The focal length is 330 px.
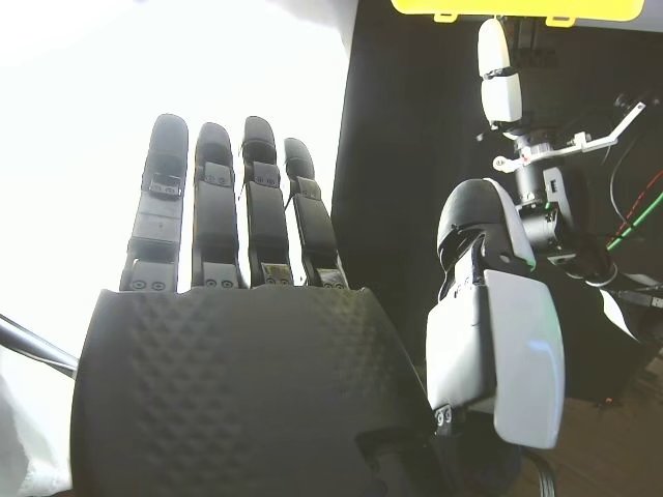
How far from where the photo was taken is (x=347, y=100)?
59.7 centimetres

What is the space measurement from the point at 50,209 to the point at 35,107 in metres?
0.099

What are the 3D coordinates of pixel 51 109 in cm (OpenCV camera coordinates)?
(-27.7, -15.5, 30.6)

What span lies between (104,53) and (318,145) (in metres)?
0.330

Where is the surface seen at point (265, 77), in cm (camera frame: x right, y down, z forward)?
(-9.6, -27.0, 46.1)

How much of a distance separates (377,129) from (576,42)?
43.2 centimetres

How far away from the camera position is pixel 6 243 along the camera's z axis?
30.9 centimetres

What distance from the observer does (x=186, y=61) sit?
38.1cm

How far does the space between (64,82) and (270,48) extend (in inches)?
10.28

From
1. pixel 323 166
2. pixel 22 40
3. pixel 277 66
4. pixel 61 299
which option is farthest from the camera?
pixel 323 166

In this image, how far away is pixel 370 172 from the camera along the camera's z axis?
0.654 m

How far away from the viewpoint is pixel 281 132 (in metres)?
0.511

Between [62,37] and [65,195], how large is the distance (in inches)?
5.97

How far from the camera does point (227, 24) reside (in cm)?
40.1

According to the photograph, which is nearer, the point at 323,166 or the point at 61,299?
the point at 61,299

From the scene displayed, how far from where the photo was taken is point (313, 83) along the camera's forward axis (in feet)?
1.716

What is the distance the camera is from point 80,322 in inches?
14.71

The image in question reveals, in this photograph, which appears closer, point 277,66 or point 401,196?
point 277,66

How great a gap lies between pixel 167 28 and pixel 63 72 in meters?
0.121

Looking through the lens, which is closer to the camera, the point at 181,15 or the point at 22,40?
the point at 22,40

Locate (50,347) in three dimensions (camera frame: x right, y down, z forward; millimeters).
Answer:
(-299, 85, 333)

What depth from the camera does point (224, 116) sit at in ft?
1.430

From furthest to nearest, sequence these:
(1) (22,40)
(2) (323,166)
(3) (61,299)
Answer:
(2) (323,166)
(3) (61,299)
(1) (22,40)
